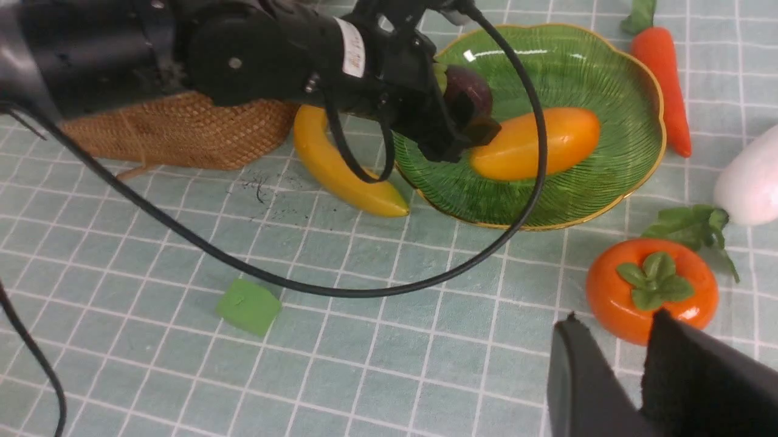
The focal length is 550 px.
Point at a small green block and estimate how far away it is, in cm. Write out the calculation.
Position in the image: (250, 306)
Edges: (225, 292), (273, 321)
Span in pixels = √((273 - 225)² + (321 - 292)²) = 56 px
Actual span ≈ 4.8 cm
Depth = focal length · actual span / span in pixels = 550 · 4.8 / 56 = 47.1 cm
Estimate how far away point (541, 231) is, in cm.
49.2
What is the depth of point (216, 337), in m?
0.497
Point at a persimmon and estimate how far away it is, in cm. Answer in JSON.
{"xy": [650, 289], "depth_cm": 39.5}
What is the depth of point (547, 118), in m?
0.477
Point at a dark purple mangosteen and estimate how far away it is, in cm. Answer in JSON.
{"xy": [468, 88], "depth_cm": 42.6}
